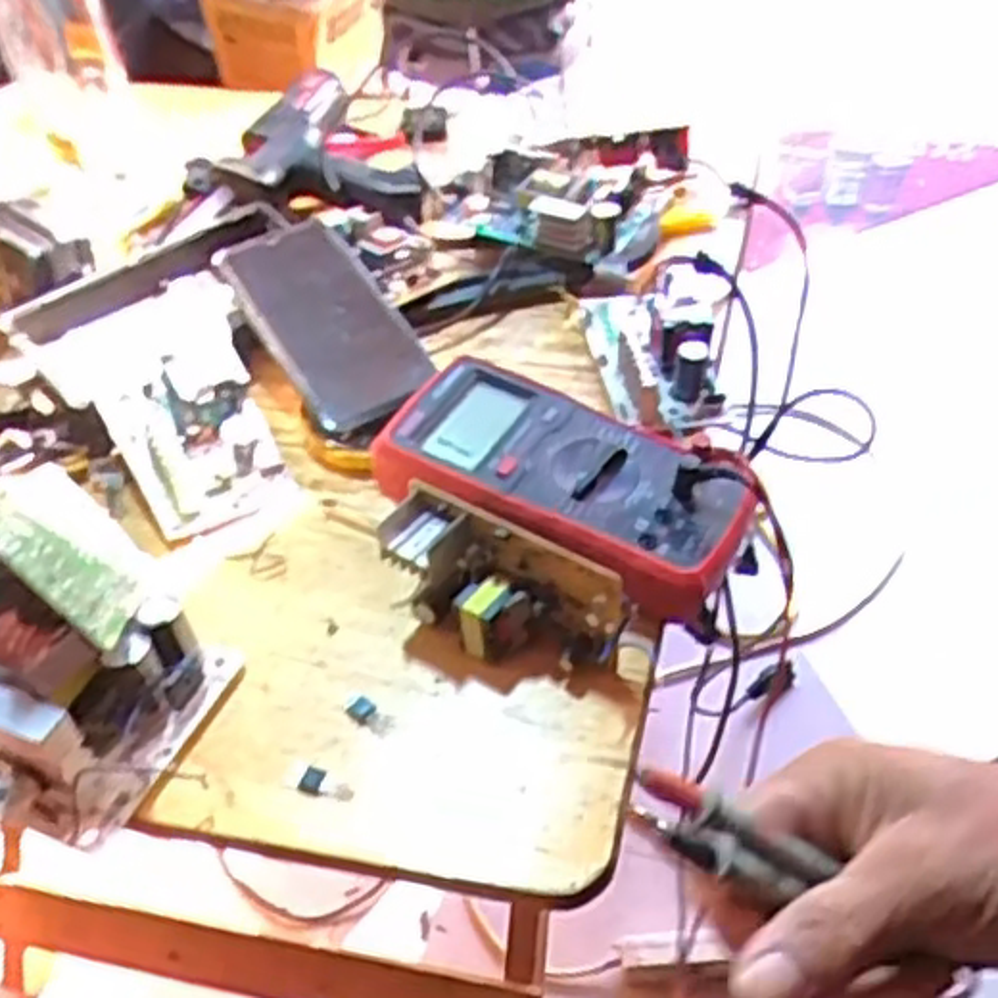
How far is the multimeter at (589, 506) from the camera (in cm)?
56.3
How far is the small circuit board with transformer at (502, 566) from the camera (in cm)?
52.1
